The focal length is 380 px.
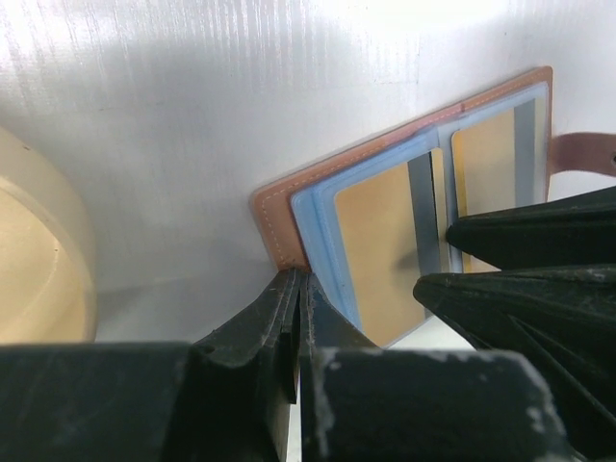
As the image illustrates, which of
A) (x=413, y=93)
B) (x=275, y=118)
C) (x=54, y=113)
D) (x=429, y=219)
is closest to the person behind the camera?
(x=54, y=113)

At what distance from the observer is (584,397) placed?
11.8cm

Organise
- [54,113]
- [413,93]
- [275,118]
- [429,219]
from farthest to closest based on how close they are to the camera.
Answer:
[429,219]
[413,93]
[275,118]
[54,113]

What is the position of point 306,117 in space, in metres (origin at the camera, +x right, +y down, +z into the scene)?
(-0.001, -0.042, 0.135)

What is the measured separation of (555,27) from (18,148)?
21.7 cm

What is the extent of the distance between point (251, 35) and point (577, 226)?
13.2 cm

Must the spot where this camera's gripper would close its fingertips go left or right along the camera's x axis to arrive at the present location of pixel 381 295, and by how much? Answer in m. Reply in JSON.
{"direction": "right", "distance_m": 0.037}

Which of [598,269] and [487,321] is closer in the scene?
[598,269]

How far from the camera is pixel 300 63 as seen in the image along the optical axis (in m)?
0.127

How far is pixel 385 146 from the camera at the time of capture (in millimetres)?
152

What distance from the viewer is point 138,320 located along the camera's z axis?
13.5 centimetres

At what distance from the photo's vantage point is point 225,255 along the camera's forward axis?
0.462 ft

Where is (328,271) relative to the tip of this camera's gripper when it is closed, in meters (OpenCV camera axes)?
(0.012, -0.001, 0.006)

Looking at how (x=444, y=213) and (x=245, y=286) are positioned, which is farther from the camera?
(x=444, y=213)

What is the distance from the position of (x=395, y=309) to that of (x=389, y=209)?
5.2 centimetres

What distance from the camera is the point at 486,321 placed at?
0.134 metres

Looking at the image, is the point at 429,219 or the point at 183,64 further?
the point at 429,219

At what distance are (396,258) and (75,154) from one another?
0.417ft

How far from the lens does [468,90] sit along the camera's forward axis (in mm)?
162

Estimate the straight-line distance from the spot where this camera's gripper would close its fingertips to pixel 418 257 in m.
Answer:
0.061

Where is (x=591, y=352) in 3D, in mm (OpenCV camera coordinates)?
(85, 35, 111)

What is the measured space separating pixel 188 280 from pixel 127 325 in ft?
0.087

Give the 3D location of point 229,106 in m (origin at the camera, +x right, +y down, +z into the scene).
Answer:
(-0.026, -0.042, 0.122)

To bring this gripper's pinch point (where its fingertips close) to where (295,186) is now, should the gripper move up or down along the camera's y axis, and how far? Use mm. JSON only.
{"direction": "up", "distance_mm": 34}

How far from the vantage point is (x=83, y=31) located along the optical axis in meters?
0.100

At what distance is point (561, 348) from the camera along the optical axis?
11.7 cm
